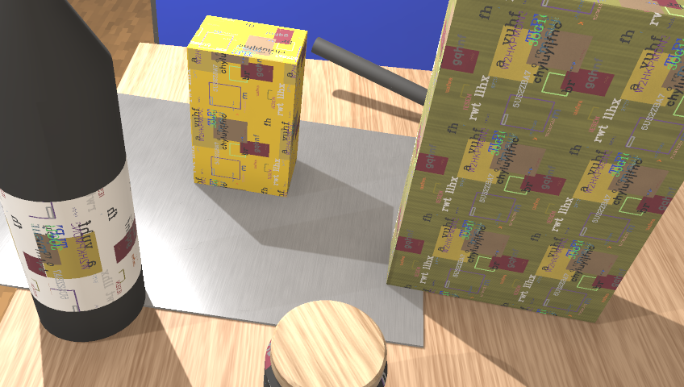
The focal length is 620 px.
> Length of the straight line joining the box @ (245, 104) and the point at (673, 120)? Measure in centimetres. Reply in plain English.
That's roughly 36.5 cm.
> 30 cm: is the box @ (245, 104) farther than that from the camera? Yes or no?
Yes
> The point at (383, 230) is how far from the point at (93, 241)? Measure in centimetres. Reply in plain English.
30.2 cm or so.
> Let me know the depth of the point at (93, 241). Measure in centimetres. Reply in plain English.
About 44.1 cm.
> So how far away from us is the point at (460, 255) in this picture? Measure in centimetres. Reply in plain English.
I'd estimate 55.2 cm.
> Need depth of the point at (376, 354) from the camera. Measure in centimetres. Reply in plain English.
Its depth is about 40.6 cm.
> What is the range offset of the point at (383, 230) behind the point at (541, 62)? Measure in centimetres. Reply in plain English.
Approximately 22.2 cm.
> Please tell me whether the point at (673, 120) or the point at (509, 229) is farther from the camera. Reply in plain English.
I'd go with the point at (509, 229).
